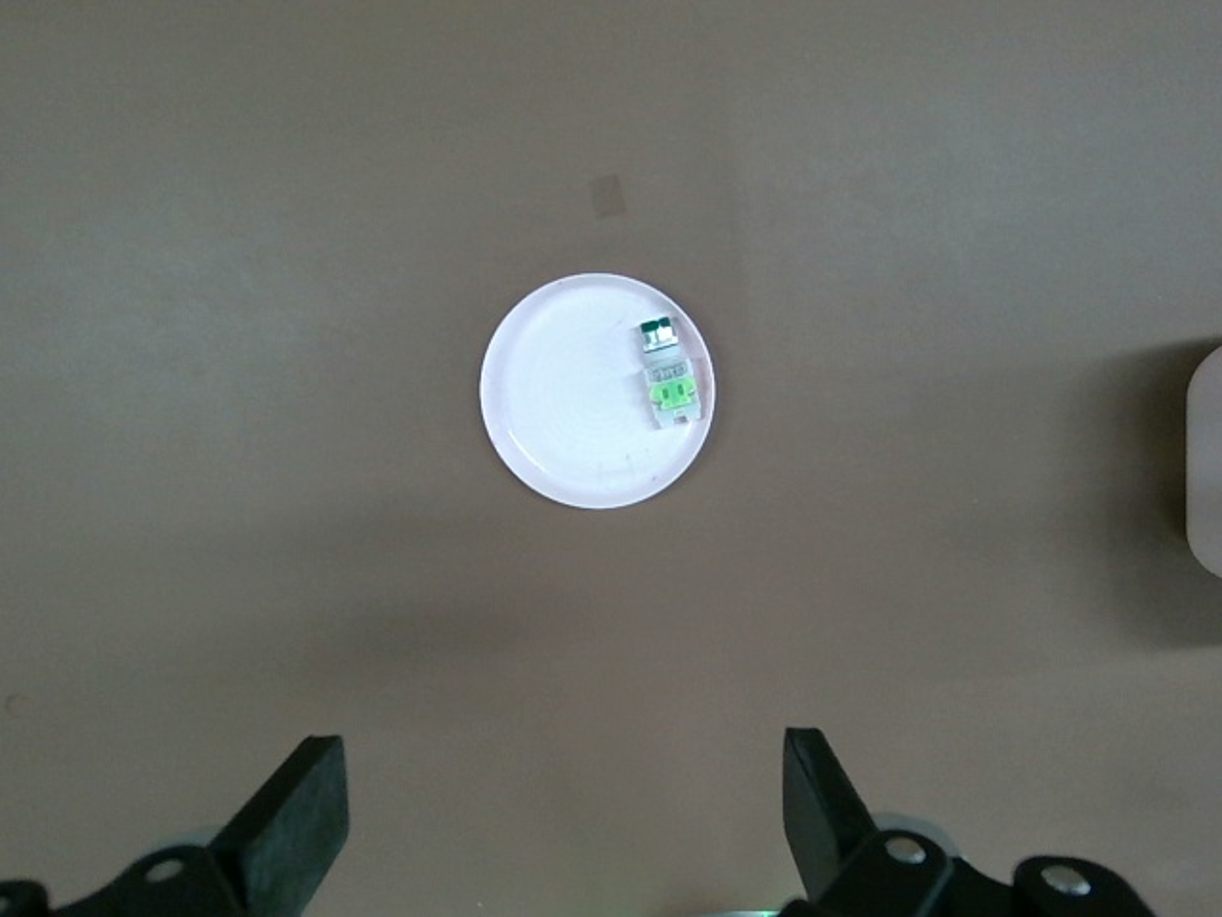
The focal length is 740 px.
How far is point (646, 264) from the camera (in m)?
0.577
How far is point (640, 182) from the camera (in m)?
0.567
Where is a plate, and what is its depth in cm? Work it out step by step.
Location: (569, 425)
Edge pixels: (480, 390), (715, 390)
Apparent size = 715 - 480 = 235 px
Real size ≈ 18.5 cm
Distance = focal length × real size / apparent size = 740 × 18.5 / 235 = 58.3 cm
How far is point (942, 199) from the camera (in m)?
0.563
